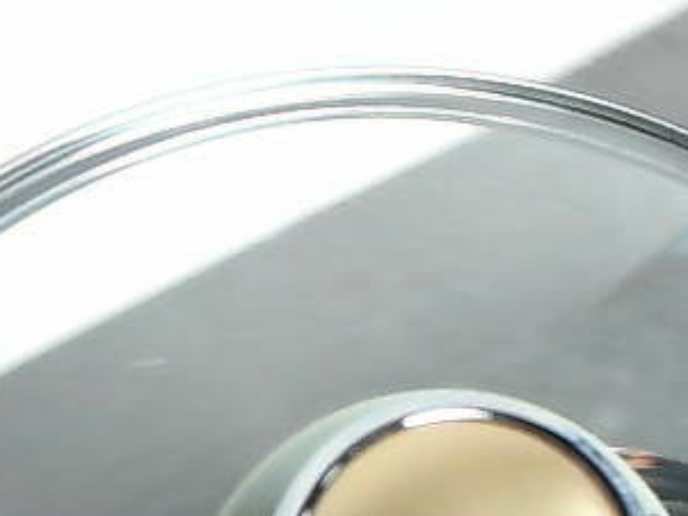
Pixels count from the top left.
Question: Compute the depth of the point at (437, 252) in camera coordinates.
Answer: about 0.75 m

Question: What's the camera's distance to the point at (382, 297)?
Answer: about 0.72 m

Question: depth from camera for the point at (408, 329)
Answer: about 0.70 m

Question: Could you estimate how far the point at (40, 293) is from the camera?
Answer: about 0.69 m

